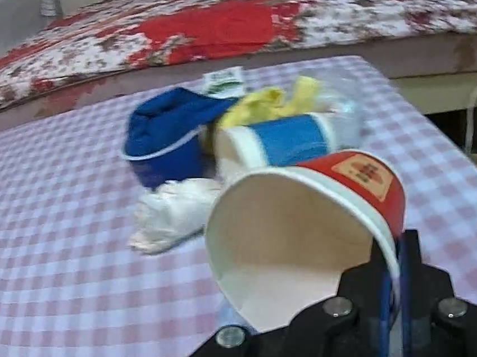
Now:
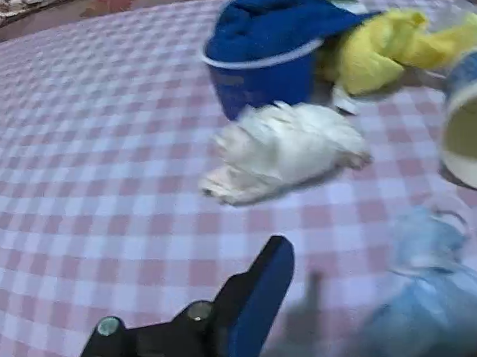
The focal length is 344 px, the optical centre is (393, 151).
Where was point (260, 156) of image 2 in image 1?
[159, 219]
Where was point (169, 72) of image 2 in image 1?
[108, 163]
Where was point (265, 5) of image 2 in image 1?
[157, 110]
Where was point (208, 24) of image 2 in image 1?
hidden
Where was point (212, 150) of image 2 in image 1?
[138, 220]
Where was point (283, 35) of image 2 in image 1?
[171, 130]
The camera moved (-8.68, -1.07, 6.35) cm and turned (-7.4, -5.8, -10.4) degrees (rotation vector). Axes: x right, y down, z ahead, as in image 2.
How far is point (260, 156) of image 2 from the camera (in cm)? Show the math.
In image 1: (159, 219)
Lens distortion: too large to triangulate
Depth ≈ 15.7 cm
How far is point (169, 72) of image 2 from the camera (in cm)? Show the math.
In image 1: (108, 163)
Lens distortion: too large to triangulate
Depth ≈ 25.7 cm
